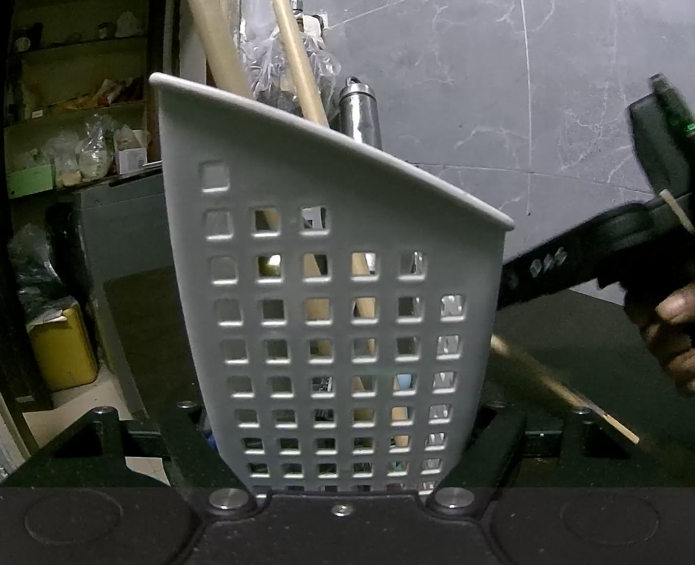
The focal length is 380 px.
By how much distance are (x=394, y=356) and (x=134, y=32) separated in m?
2.208

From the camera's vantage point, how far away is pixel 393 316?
80mm

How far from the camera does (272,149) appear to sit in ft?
0.220

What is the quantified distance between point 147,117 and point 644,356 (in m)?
2.122

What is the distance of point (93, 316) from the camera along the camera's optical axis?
1235 millimetres

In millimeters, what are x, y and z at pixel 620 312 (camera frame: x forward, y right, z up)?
(372, 323, -33)

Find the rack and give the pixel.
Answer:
(338, 311)

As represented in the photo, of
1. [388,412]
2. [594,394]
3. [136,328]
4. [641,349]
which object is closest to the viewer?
[388,412]

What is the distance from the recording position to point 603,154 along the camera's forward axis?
0.374m

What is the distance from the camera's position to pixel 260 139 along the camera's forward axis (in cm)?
6.6

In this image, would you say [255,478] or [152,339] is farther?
[152,339]

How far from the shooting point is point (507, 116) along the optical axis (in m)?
0.465

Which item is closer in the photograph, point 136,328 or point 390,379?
point 390,379

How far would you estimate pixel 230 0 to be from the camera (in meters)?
0.715

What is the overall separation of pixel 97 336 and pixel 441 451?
65.01 inches

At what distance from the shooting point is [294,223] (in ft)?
0.236

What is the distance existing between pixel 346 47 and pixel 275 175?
2.434ft

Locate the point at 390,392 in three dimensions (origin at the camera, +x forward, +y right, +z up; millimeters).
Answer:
(87, 10, -25)
